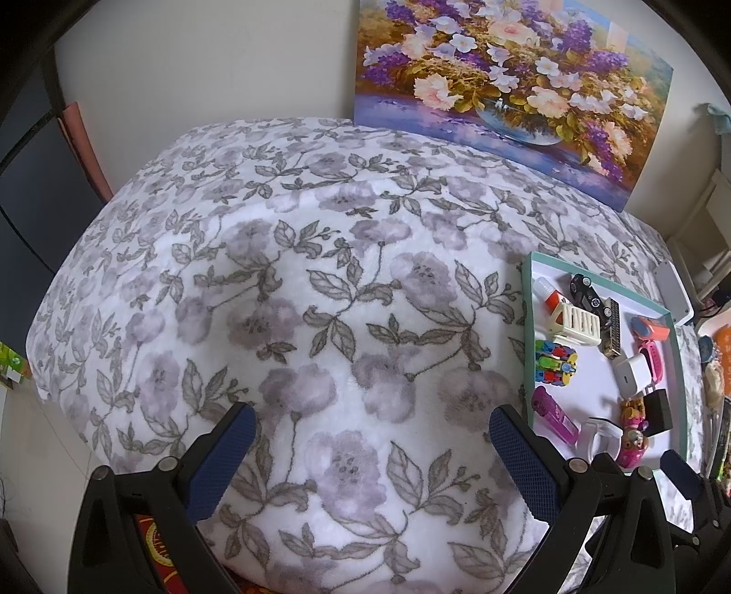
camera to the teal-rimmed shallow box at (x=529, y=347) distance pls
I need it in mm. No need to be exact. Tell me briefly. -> 224 mm from the camera.
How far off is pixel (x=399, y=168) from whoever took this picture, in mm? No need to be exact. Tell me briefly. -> Maybe 371 mm.
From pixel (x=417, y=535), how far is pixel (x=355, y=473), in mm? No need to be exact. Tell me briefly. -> Around 72 mm.
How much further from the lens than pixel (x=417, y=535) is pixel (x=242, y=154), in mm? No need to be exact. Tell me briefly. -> It's 236 mm deeper.
